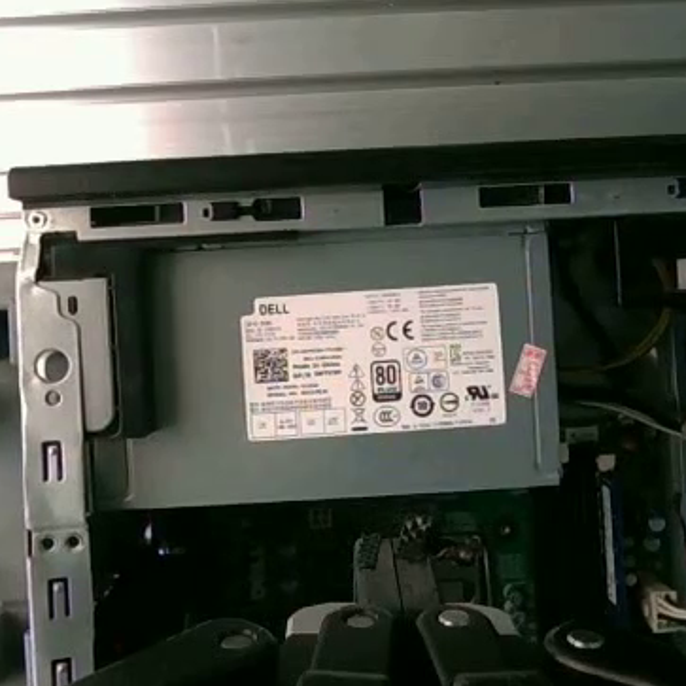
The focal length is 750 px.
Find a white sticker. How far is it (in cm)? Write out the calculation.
Location: (392, 360)
Edges: (244, 371), (501, 353)
Span in the image = sqrt((501 - 244)^2 + (371 - 353)^2) = 258 px
Actual span ≈ 7.6 cm
Depth = focal length * actual span / span in the image = 750 * 7.6 / 258 = 22.1 cm
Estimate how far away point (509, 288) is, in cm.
22.4
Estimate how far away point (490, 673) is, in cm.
9.5
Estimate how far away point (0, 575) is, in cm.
36.6
